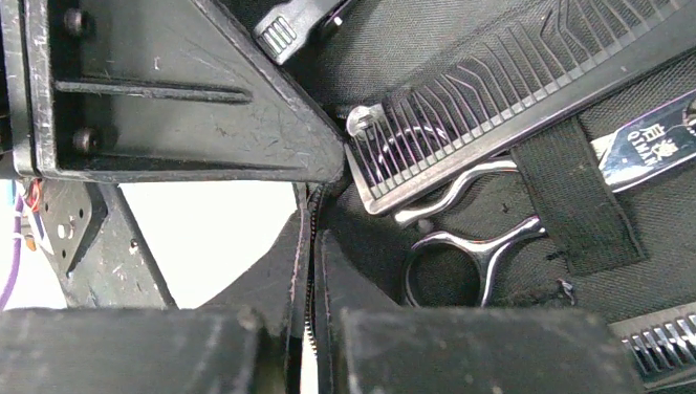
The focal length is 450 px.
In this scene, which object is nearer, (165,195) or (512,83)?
(512,83)

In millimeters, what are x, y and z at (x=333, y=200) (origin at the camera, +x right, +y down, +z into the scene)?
(-5, 1, 152)

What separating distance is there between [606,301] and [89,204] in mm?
263

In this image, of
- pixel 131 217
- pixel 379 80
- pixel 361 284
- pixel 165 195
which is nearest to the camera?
pixel 361 284

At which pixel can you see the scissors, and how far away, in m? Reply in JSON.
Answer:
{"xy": [463, 248], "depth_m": 0.124}

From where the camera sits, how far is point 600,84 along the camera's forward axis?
100 mm

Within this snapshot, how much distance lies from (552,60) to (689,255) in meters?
0.050

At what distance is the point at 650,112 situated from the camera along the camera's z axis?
0.098 m

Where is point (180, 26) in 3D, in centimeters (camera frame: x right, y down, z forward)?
(-4.3, -4.4, 11.3)

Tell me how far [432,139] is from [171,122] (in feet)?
0.234

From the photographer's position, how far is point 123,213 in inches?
9.91

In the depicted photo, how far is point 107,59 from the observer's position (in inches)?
4.40

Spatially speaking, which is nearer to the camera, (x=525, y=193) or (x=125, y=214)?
(x=525, y=193)

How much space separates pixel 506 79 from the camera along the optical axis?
112 mm

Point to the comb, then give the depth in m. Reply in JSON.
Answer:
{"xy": [547, 70], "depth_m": 0.107}

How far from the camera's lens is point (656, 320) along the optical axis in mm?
98

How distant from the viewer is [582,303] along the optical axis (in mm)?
108

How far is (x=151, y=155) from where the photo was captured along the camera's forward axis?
4.82 inches

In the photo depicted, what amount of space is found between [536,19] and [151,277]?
0.699 feet
